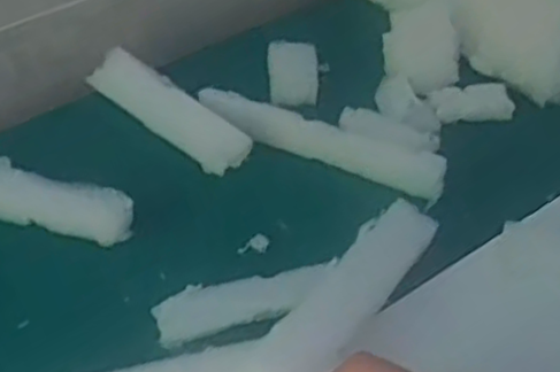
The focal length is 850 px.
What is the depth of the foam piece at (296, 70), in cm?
61.6
